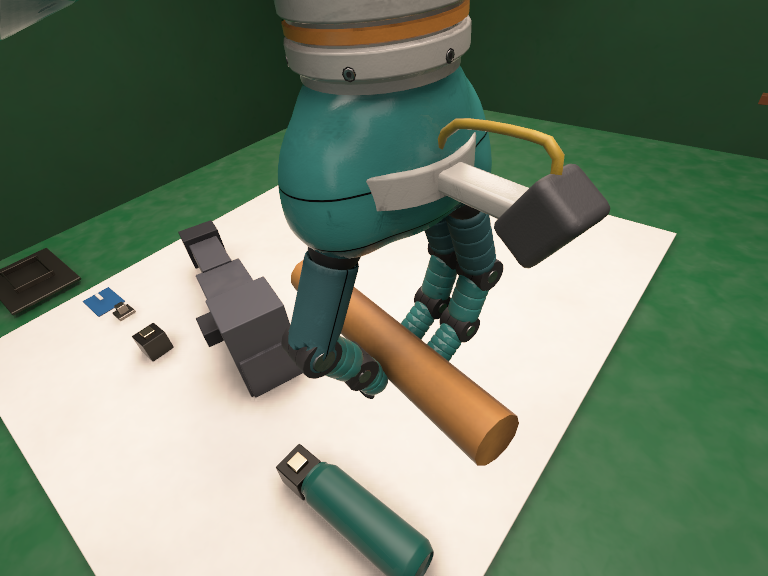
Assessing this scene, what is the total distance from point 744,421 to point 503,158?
93.5cm

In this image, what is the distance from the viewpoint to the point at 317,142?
0.450 feet

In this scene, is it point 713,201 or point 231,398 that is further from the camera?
point 713,201

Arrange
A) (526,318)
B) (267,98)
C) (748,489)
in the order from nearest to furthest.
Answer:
1. (748,489)
2. (526,318)
3. (267,98)

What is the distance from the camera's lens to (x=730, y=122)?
6.874 feet

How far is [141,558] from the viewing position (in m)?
0.570

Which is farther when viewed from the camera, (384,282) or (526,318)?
(384,282)

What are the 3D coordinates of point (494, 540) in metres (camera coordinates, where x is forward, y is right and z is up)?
(0.550, 0.138, -0.316)

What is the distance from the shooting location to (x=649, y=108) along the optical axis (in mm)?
2276

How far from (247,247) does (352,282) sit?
97.4cm

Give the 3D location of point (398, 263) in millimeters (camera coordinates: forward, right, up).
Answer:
(990, 33, 55)

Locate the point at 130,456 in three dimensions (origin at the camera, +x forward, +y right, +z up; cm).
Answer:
(68.2, -39.3, -26.1)

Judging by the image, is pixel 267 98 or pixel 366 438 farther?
pixel 267 98

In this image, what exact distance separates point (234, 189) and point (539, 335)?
3.284ft

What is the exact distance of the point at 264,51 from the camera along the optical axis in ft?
10.253

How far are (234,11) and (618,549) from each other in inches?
133.32

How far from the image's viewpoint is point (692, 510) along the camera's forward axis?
563 mm

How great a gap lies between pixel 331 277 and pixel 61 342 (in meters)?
0.964

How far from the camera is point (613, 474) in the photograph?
1.986 feet

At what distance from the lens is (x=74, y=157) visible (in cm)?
247.7

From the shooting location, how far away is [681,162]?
1238mm

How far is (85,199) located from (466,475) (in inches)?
111.88

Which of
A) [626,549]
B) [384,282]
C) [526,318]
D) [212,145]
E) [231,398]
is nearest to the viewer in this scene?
[626,549]
